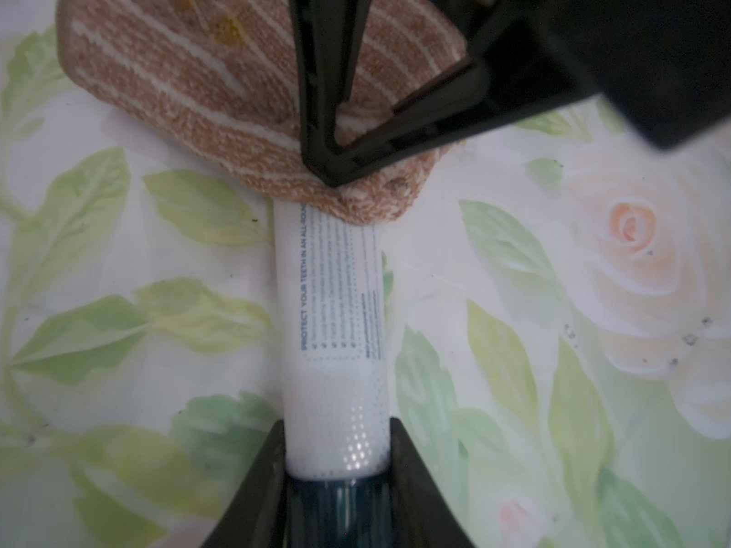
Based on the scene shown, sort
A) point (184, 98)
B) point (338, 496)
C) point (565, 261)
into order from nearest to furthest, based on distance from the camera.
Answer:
1. point (338, 496)
2. point (184, 98)
3. point (565, 261)

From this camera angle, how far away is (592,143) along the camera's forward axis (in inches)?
6.83

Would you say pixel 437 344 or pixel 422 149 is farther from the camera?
pixel 437 344

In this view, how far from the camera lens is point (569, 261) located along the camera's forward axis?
0.476ft

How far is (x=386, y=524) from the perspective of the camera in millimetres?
77

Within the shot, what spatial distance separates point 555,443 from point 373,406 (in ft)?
0.250

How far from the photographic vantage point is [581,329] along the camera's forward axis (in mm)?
136

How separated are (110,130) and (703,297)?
0.267 meters

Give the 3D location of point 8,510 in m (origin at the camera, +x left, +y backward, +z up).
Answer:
(0.095, -0.075, -0.059)

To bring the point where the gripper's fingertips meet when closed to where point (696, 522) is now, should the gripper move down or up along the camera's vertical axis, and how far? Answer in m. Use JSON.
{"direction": "down", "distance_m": 0.036}

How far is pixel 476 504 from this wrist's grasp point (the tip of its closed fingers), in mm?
48

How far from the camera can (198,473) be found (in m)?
0.087

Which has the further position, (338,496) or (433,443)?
(433,443)

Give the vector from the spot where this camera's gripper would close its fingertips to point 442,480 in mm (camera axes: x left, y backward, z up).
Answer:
(-32, -7, -14)

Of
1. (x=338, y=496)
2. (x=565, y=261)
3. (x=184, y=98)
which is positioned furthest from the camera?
(x=565, y=261)

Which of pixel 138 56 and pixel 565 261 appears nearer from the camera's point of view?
pixel 138 56

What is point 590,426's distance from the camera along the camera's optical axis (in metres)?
0.124

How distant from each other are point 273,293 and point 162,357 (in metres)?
0.039

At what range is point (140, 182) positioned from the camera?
0.107m

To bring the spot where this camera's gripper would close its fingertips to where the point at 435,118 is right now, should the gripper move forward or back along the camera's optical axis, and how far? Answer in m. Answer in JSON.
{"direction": "back", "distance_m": 0.024}

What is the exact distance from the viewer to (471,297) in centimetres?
12.8

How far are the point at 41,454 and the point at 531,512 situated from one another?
0.491ft

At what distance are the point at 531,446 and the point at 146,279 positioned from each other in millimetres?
144

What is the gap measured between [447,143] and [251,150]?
65 millimetres

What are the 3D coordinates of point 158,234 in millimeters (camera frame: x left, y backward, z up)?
(74, -103, 13)

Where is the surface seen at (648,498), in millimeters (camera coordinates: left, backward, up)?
(-101, -121, -76)

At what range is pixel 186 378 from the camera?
9.3cm
